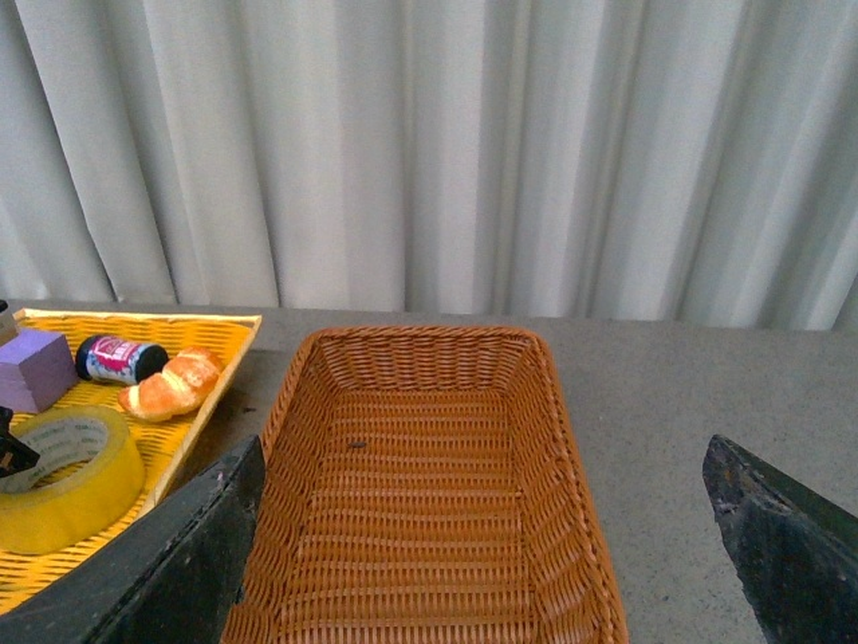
In the photo, the tape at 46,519 is found to the left of the gripper.
In the photo, the basket at 426,515 is found to the left of the gripper.
